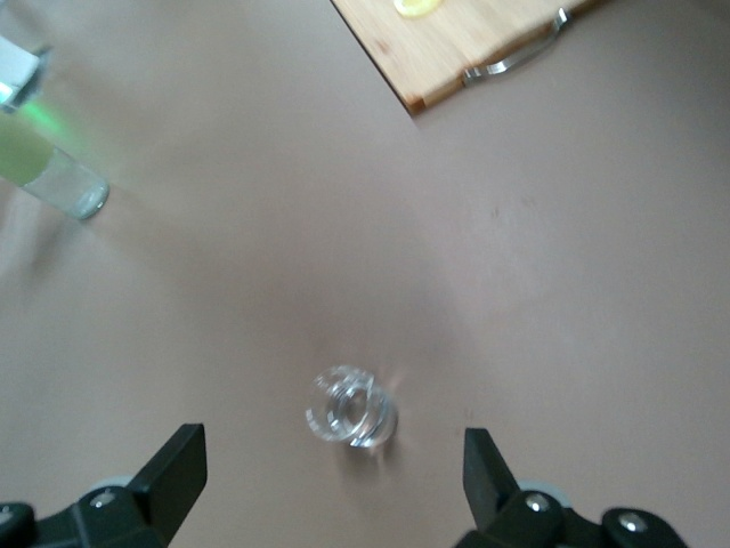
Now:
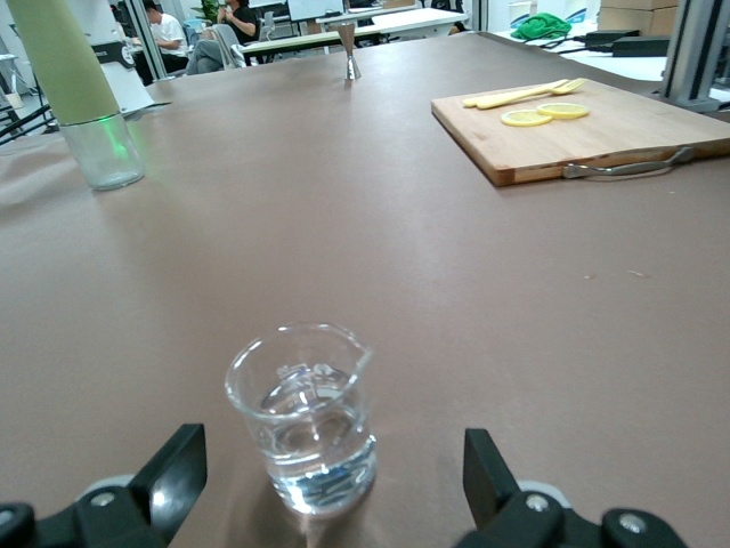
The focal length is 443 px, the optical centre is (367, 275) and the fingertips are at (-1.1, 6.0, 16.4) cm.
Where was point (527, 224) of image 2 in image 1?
[445, 162]
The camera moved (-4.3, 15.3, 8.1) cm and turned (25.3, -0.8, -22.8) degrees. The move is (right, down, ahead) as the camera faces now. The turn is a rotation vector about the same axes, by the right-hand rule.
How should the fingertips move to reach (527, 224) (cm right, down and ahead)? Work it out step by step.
Same point in image 1: (445, 162)
Lens distortion: small
With the camera's turn undone = (445, 162) rotated by (-25.3, 0.8, 22.8) degrees = (450, 397)
Parallax in y = 397 - 224 = 173 px
Pixels from centre = 397 - 275 = 122 px
Depth = (focal length * move down - pixels from centre * move ahead) / parallax = (443 * 15.3 - 122 * 8.1) / 173 = (6777.9 - 988.2) / 173 = 5789.7 / 173 = 33.5 cm
Right of the camera = (x - centre x) * depth / focal length = (527 - 367) * 33.5 / 443 = 12.1 cm
Down from the camera = (y - centre y) * depth / focal length = (224 - 275) * 33.5 / 443 = -3.9 cm
From the fingertips = (right, down, depth) - fingertips = (12.1, -3.9, 33.5) - (-1.1, 6.0, 16.4) = (13.2, -9.9, 17.1) cm
Between the fingers? no
